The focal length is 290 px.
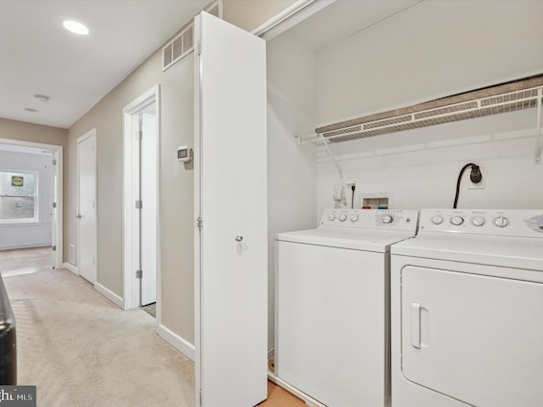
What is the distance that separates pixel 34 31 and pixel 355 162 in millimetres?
2709

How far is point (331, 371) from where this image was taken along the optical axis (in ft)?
4.92

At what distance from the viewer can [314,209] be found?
2400 millimetres

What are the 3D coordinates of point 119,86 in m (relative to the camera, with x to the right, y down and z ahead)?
(-1.70, -1.31, 3.25)

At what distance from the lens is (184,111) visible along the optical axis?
2195 millimetres

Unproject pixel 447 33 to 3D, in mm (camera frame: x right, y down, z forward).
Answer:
(1091, -1049, 1765)

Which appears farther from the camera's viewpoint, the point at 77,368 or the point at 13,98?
the point at 13,98

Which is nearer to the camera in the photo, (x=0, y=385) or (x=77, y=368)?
(x=0, y=385)

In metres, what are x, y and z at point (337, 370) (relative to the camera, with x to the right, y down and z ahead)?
(0.34, 0.85, 1.47)

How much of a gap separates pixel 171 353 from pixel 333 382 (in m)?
1.29

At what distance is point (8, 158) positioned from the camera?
272 inches

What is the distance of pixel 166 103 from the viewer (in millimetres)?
2416

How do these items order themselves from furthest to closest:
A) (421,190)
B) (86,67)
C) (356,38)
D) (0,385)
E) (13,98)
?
(13,98), (86,67), (356,38), (421,190), (0,385)

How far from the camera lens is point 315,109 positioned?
7.98 feet

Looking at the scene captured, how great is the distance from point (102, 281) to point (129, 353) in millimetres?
1664

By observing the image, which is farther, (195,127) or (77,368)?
(77,368)

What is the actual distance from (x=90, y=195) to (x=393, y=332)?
405 cm

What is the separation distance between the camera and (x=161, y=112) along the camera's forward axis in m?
2.49

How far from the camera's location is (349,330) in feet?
4.66

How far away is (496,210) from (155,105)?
2.82m

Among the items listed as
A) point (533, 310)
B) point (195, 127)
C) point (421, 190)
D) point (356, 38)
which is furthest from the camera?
point (356, 38)

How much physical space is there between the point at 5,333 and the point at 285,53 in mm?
2271

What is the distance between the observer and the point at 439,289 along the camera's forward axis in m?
1.16
